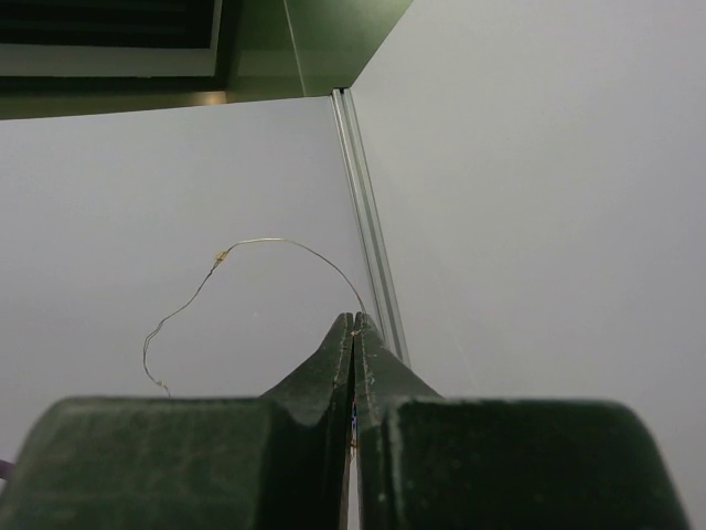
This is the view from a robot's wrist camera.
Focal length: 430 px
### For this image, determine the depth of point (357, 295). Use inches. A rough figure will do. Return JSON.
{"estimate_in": 29}

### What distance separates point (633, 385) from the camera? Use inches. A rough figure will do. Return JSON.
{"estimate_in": 14}

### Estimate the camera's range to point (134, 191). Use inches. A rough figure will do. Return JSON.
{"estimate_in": 26}

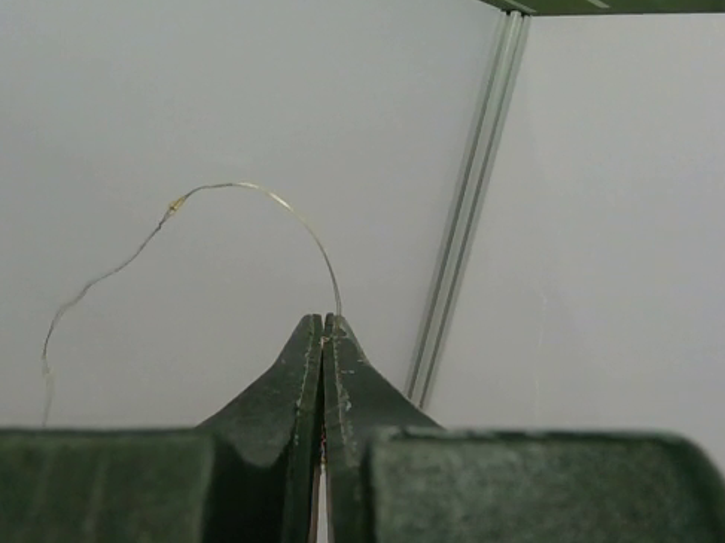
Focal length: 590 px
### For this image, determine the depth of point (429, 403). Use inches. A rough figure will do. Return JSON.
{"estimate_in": 35}

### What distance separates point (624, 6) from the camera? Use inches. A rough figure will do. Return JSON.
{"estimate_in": 96}

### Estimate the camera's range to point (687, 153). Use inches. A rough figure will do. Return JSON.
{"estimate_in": 25}

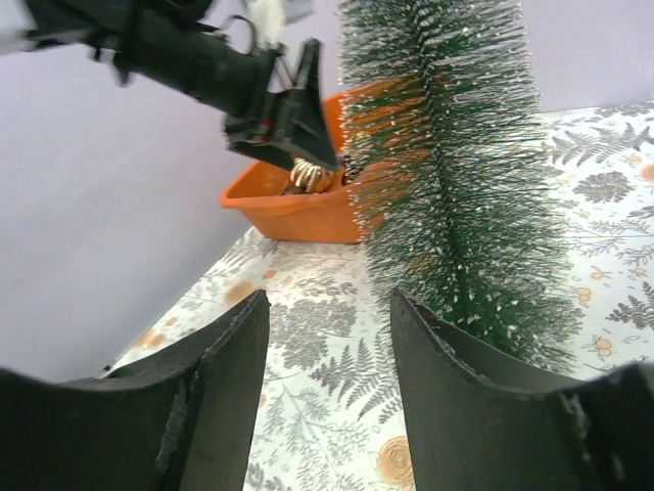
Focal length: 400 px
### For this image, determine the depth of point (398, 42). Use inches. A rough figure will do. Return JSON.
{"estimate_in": 8}

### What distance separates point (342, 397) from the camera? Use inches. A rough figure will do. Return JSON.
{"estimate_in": 15}

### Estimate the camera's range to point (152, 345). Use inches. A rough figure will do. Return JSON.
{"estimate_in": 23}

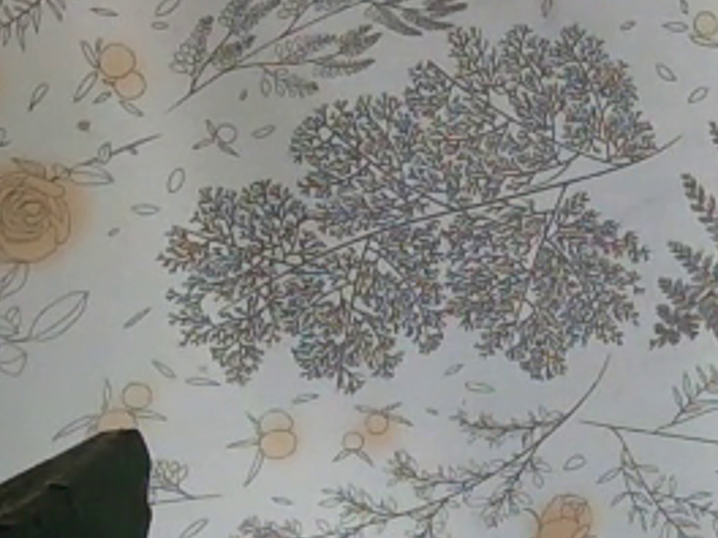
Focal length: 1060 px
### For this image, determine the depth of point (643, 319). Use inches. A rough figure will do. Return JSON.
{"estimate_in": 13}

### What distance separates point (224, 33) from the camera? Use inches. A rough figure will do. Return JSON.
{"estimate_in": 12}

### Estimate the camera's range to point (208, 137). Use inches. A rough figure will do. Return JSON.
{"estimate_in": 12}

